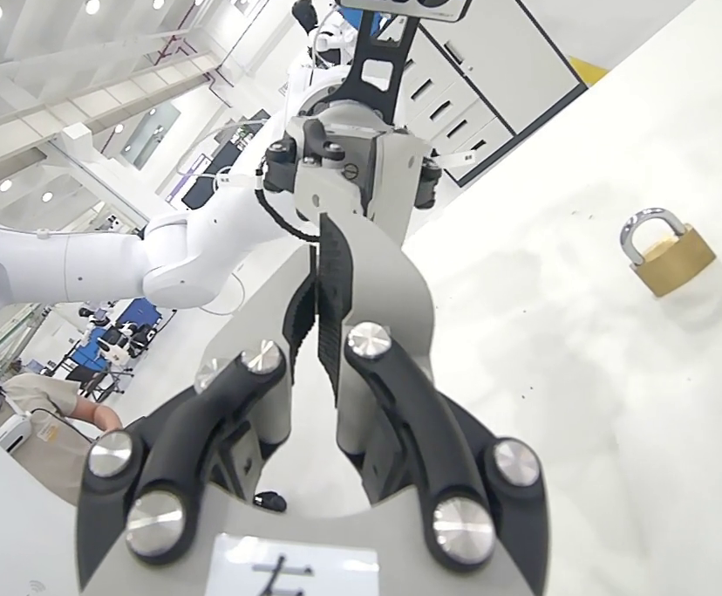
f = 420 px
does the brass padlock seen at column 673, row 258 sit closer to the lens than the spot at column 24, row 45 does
yes
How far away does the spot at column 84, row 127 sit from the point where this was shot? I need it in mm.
Depth: 4243 mm.
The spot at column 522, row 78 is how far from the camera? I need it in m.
Maybe 2.044 m.
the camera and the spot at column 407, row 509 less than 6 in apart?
yes
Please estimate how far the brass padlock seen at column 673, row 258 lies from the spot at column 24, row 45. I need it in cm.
Close to 549.2 cm.
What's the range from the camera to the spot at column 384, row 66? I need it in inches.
Somewhere near 9.8 in.
